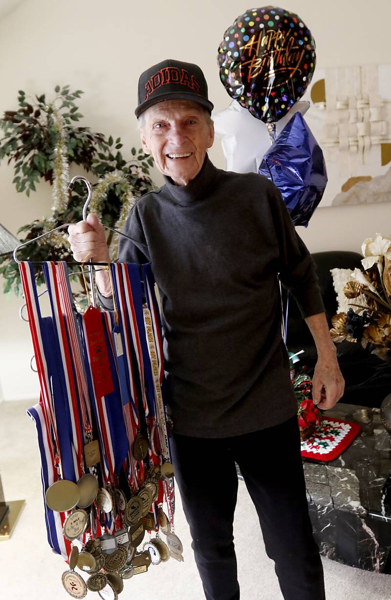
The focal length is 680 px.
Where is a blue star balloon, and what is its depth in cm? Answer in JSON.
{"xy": [297, 170], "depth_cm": 228.3}
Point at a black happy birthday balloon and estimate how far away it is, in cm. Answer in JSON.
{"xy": [266, 61], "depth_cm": 224.6}
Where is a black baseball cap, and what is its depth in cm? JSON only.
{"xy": [172, 85], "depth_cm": 175.4}
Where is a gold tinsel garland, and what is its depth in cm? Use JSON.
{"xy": [60, 167], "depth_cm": 371.0}
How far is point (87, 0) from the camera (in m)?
3.960
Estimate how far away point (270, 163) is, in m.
2.309
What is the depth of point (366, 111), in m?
4.050
